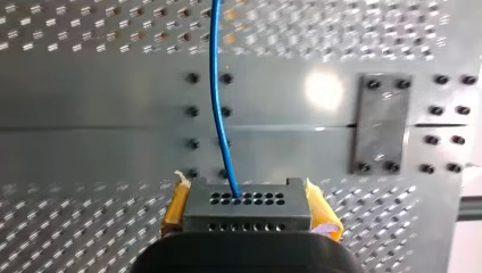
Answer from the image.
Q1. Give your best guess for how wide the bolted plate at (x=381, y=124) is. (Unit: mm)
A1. I'd estimate 51 millimetres.

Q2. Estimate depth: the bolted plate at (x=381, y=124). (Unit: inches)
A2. The bolted plate at (x=381, y=124) sits about 13.3 inches away.

